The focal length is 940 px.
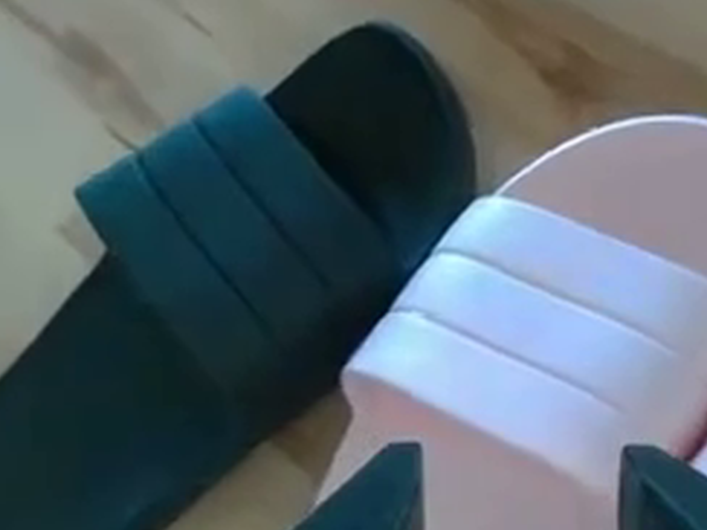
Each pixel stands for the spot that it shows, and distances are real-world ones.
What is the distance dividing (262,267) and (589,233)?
99mm

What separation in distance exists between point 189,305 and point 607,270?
0.125m

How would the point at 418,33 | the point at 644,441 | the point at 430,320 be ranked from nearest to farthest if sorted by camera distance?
the point at 644,441
the point at 430,320
the point at 418,33

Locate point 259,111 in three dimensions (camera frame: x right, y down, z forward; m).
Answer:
(-0.030, -0.049, 0.315)

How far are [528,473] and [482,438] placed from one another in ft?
0.053

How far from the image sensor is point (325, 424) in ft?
1.062

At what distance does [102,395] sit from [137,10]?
0.565ft

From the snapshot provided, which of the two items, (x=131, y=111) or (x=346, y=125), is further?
(x=131, y=111)

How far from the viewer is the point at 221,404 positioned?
0.309 meters

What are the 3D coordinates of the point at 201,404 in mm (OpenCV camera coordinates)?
(-49, 46, 313)

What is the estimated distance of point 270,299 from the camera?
29.2cm

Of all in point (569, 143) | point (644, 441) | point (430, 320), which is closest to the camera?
point (644, 441)

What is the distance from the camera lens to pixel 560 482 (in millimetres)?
239

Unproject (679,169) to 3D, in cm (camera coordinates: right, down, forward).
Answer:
(10.0, -2.9, 28.2)

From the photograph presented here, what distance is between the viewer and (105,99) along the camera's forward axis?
0.403 meters

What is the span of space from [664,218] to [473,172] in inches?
2.88

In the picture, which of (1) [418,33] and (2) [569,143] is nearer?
(2) [569,143]

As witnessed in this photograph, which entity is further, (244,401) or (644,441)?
(244,401)

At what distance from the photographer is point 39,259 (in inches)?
15.32

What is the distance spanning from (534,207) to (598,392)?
7.7 centimetres

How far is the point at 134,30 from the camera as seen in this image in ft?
1.343

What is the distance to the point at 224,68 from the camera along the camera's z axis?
0.387 meters

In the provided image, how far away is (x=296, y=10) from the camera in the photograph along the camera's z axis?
0.383 metres
